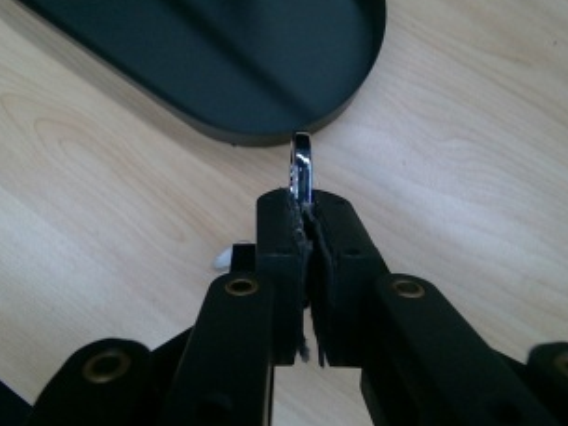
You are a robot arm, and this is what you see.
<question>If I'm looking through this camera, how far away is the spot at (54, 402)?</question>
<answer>Somewhere near 5.0 centimeters.</answer>
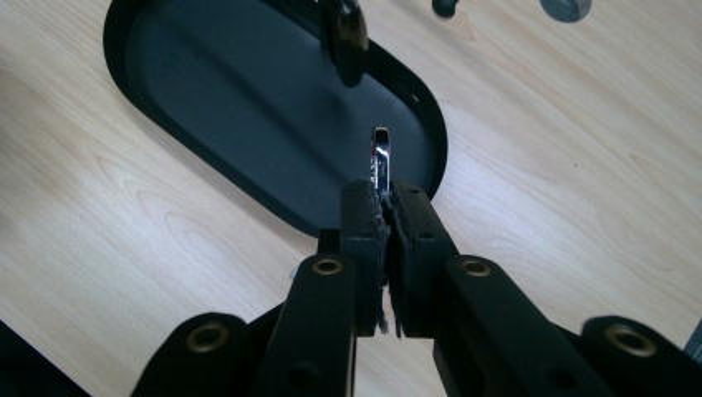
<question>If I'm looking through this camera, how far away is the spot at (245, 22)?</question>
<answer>Somewhere near 31.2 centimeters.</answer>
